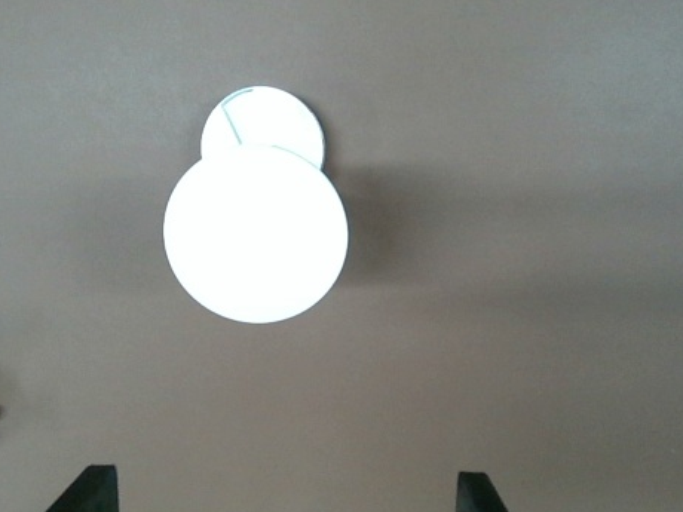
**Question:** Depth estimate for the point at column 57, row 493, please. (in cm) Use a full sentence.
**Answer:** From the viewpoint of this photo, the point at column 57, row 493 is 67.7cm away.

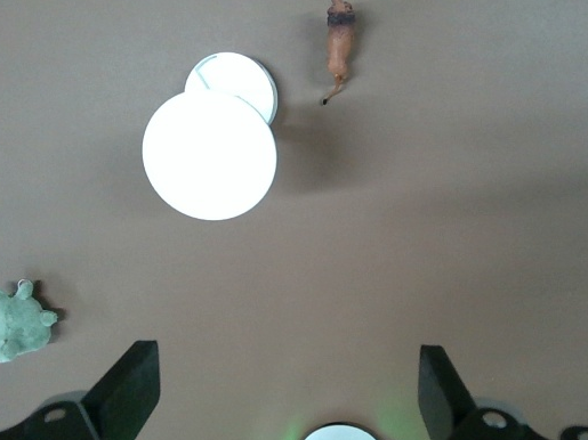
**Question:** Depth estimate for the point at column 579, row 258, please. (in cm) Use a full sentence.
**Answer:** From the viewpoint of this photo, the point at column 579, row 258 is 61.4cm away.

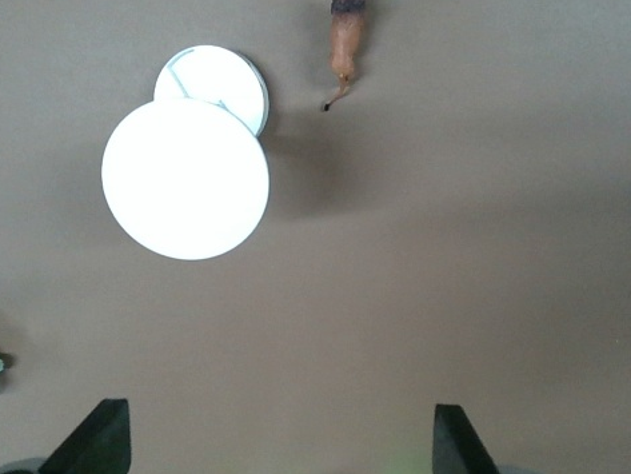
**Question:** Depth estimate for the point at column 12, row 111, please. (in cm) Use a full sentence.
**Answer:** From the viewpoint of this photo, the point at column 12, row 111 is 59.1cm away.

